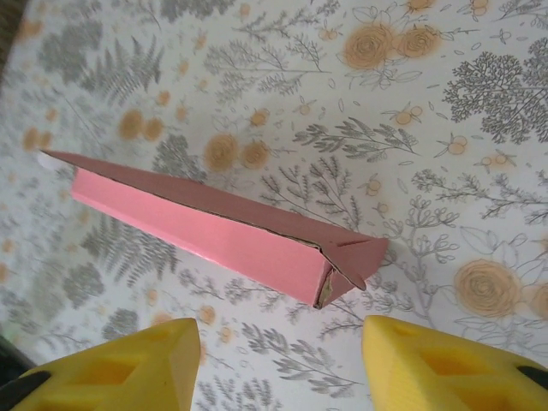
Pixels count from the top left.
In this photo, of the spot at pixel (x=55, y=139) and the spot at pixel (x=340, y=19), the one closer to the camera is the spot at pixel (x=340, y=19).
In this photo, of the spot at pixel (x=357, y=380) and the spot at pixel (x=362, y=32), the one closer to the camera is the spot at pixel (x=357, y=380).
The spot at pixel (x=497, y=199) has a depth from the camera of 23.6 centimeters.
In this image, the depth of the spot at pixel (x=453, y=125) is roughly 25.7 centimeters.
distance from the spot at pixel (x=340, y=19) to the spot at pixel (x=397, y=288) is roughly 25.0 centimeters
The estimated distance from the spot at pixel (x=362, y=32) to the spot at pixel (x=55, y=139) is 44.1 centimeters.
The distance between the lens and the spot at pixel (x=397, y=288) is 25.4 centimeters.
